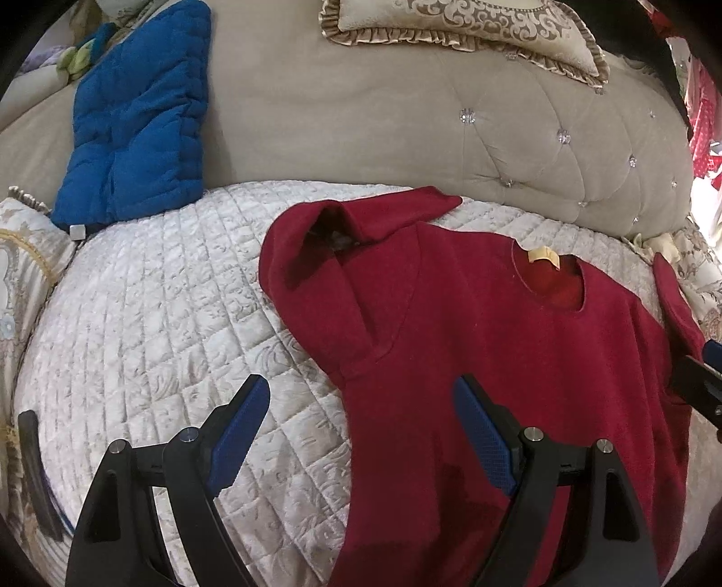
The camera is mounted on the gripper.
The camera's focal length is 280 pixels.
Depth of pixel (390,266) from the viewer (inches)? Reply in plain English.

The depth of pixel (390,266) is 9.5 inches.

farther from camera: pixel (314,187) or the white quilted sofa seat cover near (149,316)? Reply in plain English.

Given pixel (314,187) and the white quilted sofa seat cover near (149,316), the farther one from the lens is pixel (314,187).

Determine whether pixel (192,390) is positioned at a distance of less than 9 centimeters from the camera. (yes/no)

No.

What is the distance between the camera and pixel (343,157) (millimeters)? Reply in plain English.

Pixel (343,157) lies at roughly 400 millimeters from the camera.

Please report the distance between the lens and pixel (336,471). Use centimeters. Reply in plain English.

The camera sees pixel (336,471) at a depth of 14.5 centimeters.

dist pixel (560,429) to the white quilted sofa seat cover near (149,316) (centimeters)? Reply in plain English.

The real-world distance between pixel (560,429) and the white quilted sofa seat cover near (149,316) is approximately 37.1 centimeters.

